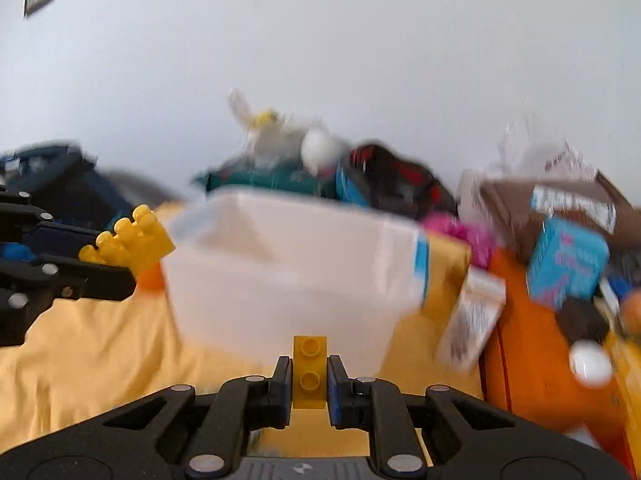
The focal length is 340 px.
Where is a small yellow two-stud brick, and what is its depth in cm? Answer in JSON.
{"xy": [309, 370], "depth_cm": 12.8}
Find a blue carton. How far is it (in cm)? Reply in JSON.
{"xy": [566, 263], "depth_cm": 30.6}
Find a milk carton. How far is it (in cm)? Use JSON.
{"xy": [470, 325], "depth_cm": 34.6}
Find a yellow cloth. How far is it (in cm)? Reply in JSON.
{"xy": [63, 357], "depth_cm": 32.4}
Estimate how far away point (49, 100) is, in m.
0.885
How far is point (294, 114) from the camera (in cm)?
66.5
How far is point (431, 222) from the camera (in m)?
0.568
